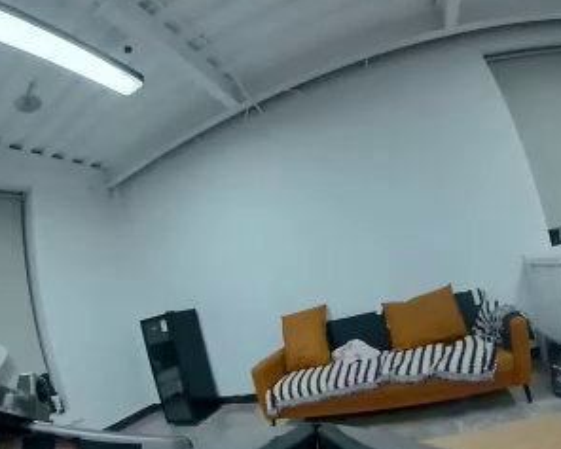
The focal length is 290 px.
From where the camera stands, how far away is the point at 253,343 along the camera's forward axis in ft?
7.918

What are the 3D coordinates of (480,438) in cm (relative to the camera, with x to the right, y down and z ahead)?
(51.9, 54.4, 49.9)

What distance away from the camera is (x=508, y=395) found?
1.177 meters

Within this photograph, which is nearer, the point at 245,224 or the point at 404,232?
the point at 404,232

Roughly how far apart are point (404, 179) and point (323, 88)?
1.092m

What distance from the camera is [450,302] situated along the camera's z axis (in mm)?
1681

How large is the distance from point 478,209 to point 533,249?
51.7 cm

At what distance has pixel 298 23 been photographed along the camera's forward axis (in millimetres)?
2052

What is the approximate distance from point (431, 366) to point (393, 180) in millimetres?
1397

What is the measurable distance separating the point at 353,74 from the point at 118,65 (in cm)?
178.6

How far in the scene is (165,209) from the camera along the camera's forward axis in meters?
2.983

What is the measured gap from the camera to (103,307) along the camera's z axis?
272.7 cm

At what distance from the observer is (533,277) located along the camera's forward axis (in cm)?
150.5

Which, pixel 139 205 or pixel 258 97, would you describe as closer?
pixel 258 97

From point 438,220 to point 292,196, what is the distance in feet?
3.889

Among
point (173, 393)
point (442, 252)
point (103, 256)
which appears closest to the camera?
point (442, 252)

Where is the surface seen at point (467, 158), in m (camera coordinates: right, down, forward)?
(1.385, -0.560, 1.923)

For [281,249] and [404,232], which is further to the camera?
[281,249]

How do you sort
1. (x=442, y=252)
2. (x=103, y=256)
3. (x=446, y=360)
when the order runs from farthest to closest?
(x=103, y=256)
(x=442, y=252)
(x=446, y=360)

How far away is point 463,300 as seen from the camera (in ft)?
5.657

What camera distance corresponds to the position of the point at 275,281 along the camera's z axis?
2.399 meters

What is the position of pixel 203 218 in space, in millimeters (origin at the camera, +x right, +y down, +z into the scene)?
(-734, -64, 2770)

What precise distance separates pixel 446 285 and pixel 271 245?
143.4 cm
